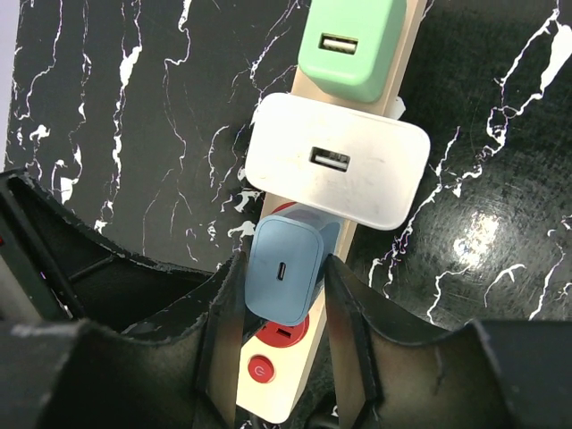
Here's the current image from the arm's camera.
Which lies nearer to the arm's fingertips, the pale blue plug at pixel (288, 288) or the white plug at pixel (334, 161)? -> The pale blue plug is the closer one.
Is the green plug at pixel (349, 44) still farther away than 2 cm along the line the tool tip is pointing? Write 1 for yes and 0 for no. -> 1
what's the side-to-side gap from the fingers to the red button -> Maybe 1.6 cm left.
Should you shift left or right to be lined up with the green plug at pixel (349, 44)? -> For the green plug at pixel (349, 44), it's right.
